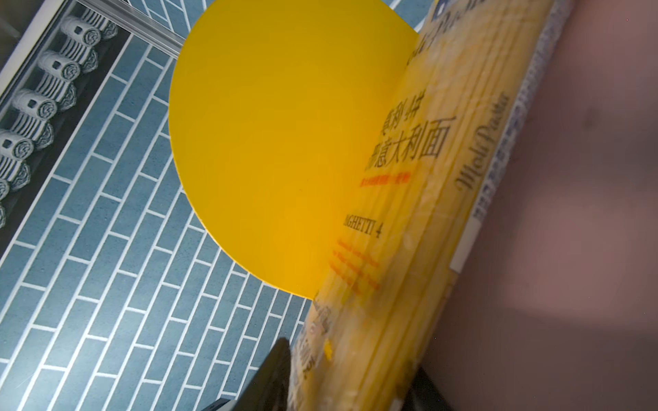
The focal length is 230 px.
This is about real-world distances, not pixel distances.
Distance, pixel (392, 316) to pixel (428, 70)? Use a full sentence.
A string stretched from pixel (392, 316) to pixel (428, 70) would measure 9.8 cm.

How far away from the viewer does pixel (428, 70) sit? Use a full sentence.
Pixel (428, 70) has a depth from the camera of 10.3 cm.

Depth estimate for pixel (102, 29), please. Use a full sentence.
From where the picture was taken, pixel (102, 29) is about 46.2 cm away.

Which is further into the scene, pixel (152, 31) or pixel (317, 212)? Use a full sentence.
When pixel (152, 31) and pixel (317, 212) are compared by camera distance, the farther is pixel (152, 31).

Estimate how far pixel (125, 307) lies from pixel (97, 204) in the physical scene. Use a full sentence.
As the crow flies, pixel (97, 204) to pixel (125, 307) is 20.1 cm.

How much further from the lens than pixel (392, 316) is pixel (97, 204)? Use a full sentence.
The difference in camera distance, pixel (97, 204) minus pixel (392, 316), is 39.1 cm.

